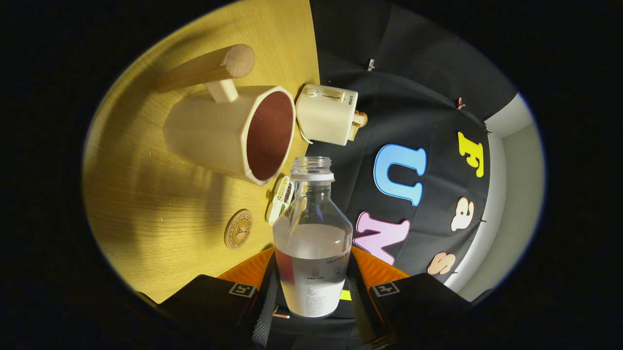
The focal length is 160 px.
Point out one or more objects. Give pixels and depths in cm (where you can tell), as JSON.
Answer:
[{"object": "wooden table", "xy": [145, 204]}, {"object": "round wooden coaster", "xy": [238, 229], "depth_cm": 25.0}, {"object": "cream toaster", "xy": [326, 114], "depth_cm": 38.1}, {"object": "cream cup", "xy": [229, 134], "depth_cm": 7.5}]

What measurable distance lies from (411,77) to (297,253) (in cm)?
130.2

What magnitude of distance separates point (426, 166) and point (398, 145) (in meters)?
0.213

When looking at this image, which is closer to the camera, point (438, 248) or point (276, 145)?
point (276, 145)

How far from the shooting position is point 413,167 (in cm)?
73.2

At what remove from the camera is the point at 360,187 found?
734mm

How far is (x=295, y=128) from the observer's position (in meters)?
0.450

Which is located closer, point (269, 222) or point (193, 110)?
point (193, 110)

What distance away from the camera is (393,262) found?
0.664m

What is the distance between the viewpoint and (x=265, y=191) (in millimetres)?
356

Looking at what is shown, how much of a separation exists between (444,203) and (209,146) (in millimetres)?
1027

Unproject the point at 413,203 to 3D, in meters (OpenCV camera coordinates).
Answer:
(0.505, 0.130, 0.704)

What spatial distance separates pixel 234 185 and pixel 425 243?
3.088ft

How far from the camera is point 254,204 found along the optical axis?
0.309 m

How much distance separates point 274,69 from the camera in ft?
0.783

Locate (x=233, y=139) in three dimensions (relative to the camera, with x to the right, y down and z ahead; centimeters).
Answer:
(-4.5, -2.6, 7.6)

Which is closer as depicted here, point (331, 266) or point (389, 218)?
point (331, 266)

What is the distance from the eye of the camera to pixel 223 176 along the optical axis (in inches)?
7.93
